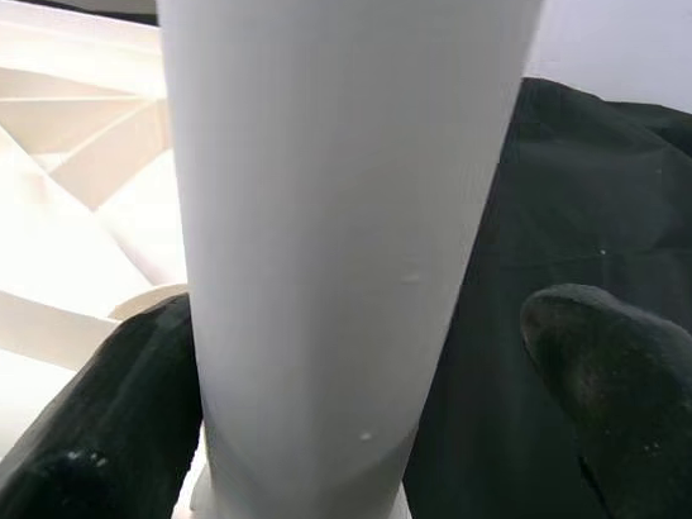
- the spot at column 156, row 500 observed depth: 7 cm.
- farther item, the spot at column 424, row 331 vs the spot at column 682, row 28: The spot at column 682, row 28.
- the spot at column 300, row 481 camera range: 7 cm.
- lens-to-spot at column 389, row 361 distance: 6 cm.
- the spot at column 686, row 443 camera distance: 6 cm.
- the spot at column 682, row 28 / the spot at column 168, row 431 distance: 53 cm.
